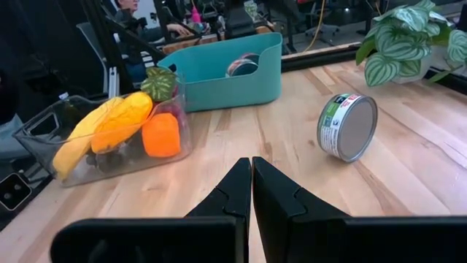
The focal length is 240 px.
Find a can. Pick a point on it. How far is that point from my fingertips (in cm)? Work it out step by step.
Where the fingertips would meet: at (255, 170), depth ≈ 10.9 cm
Can: at (347, 126), depth ≈ 28.0 cm
Forward = object depth − fingertip depth = 28.0 − 10.9 = 17.1 cm
Right of the fingertips ≈ 12.6 cm
Down from the fingertips ≈ -2.3 cm
Distance = √(forward² + right² + down²) = √(17.1² + 12.6² + (-2.3)²) = 21.4 cm
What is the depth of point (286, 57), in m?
0.75
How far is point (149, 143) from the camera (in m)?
0.37
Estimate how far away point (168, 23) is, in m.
1.88
